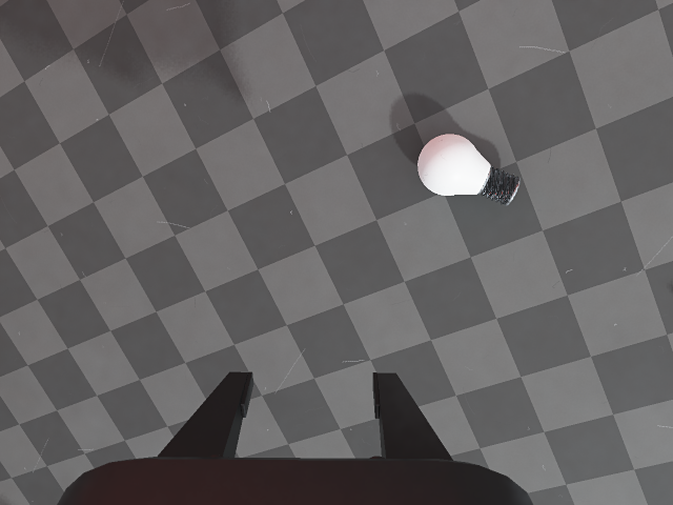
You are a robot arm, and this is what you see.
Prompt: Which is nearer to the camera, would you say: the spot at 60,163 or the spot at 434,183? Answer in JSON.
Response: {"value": "spot at 434,183"}

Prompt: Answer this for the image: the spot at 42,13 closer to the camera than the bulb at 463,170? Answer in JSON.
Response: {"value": false}

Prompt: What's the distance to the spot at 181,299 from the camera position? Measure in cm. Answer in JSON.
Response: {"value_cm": 27.9}

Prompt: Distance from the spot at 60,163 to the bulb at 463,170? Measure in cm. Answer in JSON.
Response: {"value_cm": 21.1}

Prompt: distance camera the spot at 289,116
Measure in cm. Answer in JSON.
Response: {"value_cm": 23.8}

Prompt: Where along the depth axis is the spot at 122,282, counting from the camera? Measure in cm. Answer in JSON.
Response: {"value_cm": 28.3}

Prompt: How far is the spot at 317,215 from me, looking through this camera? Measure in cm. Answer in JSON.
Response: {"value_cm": 25.0}

